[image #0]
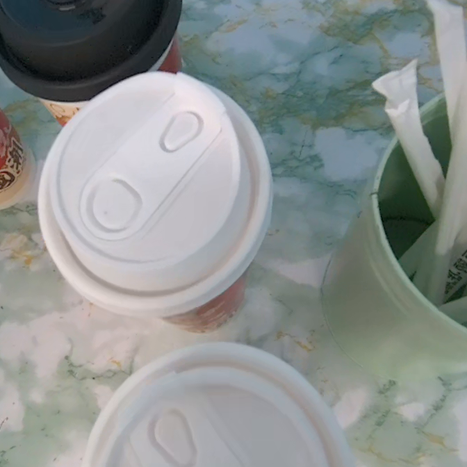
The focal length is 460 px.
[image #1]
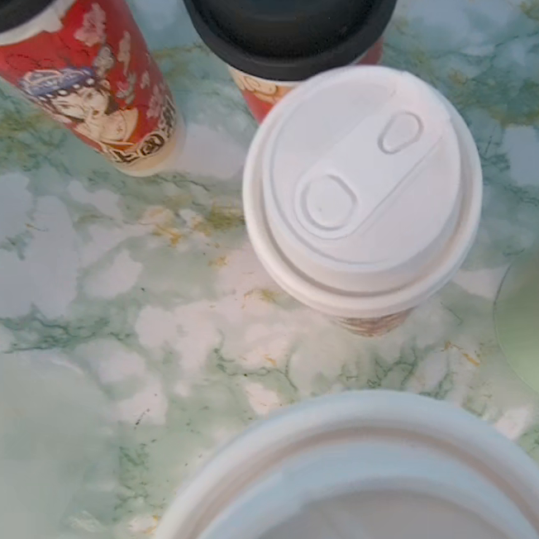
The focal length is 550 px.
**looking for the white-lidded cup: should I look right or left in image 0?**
left

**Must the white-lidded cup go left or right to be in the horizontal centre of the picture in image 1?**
left

